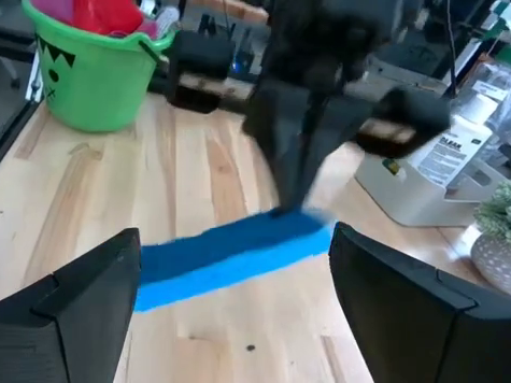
**how far r the fingers from the sponge at 231,259**
Around 7.5 cm.

